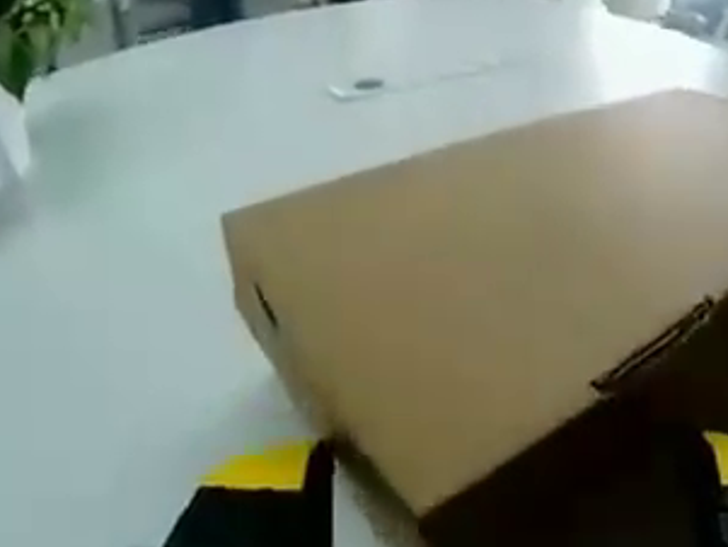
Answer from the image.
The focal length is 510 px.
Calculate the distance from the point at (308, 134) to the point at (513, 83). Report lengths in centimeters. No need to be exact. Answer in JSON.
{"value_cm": 26}
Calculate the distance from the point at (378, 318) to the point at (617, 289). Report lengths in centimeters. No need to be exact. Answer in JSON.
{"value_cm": 6}
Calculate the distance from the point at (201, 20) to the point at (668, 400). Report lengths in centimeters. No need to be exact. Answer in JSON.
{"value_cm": 301}
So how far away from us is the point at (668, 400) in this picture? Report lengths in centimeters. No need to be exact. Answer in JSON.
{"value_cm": 10}
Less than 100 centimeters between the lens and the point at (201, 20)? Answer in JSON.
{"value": false}
